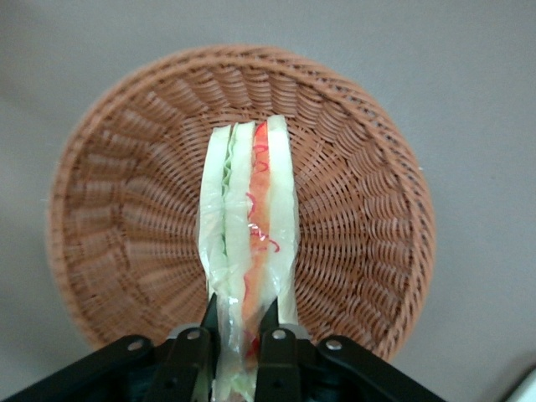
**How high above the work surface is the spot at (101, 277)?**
3.1 cm

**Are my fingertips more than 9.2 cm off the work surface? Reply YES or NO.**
YES

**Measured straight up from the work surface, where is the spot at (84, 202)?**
3.9 cm

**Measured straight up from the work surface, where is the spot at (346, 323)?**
2.5 cm

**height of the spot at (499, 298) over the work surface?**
0.0 cm

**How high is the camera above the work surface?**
28.6 cm

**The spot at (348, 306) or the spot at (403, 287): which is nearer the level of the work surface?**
the spot at (348, 306)

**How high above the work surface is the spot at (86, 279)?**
4.1 cm

